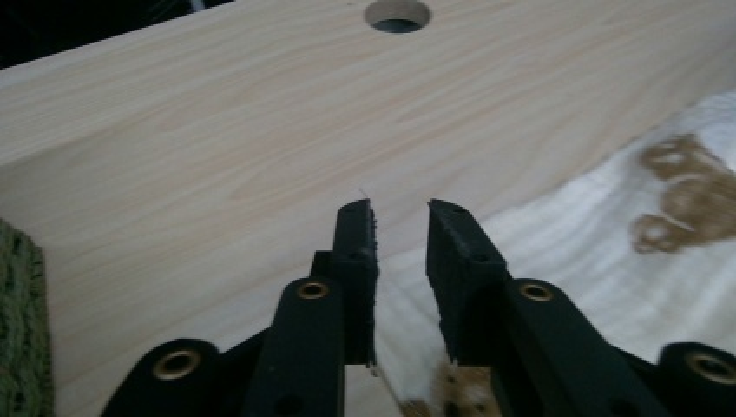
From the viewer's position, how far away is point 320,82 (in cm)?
23.6

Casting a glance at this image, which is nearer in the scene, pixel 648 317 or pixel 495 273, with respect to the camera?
pixel 495 273

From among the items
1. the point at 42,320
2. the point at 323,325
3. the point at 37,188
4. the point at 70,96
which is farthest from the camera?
the point at 70,96

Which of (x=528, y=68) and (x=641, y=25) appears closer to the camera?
(x=528, y=68)

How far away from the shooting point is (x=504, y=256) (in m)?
0.170

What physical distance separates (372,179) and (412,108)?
5.7 centimetres

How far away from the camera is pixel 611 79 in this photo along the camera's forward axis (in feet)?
0.764

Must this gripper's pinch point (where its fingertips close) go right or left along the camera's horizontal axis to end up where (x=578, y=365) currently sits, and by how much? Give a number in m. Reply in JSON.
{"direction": "right", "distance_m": 0.020}

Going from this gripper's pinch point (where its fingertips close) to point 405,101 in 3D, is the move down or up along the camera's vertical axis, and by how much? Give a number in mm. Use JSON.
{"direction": "up", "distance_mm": 71}

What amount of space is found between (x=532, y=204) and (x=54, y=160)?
25.5 cm

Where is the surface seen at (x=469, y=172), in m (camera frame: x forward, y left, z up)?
(0.195, -0.052, 0.019)

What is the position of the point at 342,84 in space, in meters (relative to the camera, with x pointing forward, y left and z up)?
(0.235, 0.016, 0.078)

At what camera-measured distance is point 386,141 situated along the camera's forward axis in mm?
208

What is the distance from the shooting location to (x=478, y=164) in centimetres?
19.8

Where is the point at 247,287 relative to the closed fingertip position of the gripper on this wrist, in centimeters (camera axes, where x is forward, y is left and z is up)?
(5.1, 6.2, -2.7)

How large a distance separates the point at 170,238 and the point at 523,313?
0.166 metres

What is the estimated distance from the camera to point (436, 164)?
0.652 ft

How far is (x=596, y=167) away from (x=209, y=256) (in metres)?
0.198

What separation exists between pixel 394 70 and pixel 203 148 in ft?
0.412

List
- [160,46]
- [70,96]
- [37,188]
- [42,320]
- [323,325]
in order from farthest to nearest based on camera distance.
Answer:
[160,46]
[70,96]
[37,188]
[42,320]
[323,325]

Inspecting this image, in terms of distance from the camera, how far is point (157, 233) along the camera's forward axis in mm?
180

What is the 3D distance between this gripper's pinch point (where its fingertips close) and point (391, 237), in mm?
63

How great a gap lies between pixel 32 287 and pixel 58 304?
0.013 meters

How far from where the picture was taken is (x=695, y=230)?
17.4cm

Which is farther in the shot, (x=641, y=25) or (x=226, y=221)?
(x=641, y=25)

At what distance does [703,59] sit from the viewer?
9.44 inches

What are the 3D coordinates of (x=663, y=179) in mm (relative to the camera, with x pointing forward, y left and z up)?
(190, -151, 15)
